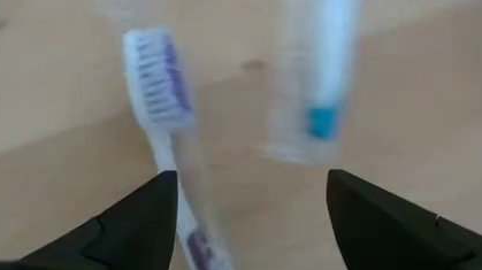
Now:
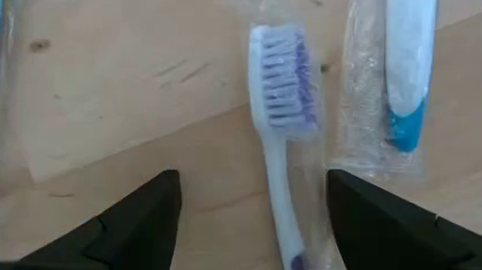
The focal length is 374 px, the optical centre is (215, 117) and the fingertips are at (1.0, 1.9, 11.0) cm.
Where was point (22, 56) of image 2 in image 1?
out of view
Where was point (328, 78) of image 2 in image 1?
[263, 74]
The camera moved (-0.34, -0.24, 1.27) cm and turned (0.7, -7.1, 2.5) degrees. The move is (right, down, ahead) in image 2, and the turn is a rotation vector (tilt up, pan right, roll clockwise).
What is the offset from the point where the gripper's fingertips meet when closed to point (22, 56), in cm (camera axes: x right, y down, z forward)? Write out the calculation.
Same point in image 1: out of view, so can't triangulate
Estimated depth ≈ 10.4 cm
Right of the camera = (x − centre x) × depth ÷ focal length = (22 − 215) × 10.4 ÷ 374 = -5.4 cm
Down from the camera = (y − centre y) × depth ÷ focal length = (56 − 117) × 10.4 ÷ 374 = -1.7 cm
Offset = (right, down, depth) − fingertips = (-5.4, -1.7, 10.4) − (1.0, 1.9, 11.0) = (-6.4, -3.6, -0.6) cm
Is that point where the fingertips would close? no
